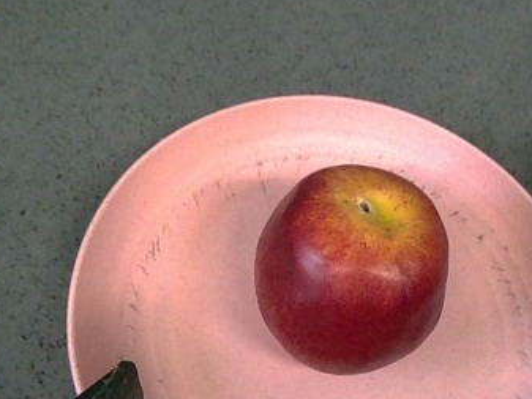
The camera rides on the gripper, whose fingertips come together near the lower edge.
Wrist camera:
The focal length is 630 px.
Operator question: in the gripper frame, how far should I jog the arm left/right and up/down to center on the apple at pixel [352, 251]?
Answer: Left 0.1 cm / down 4.2 cm.
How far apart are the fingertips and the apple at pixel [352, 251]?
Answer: 12.6 cm.
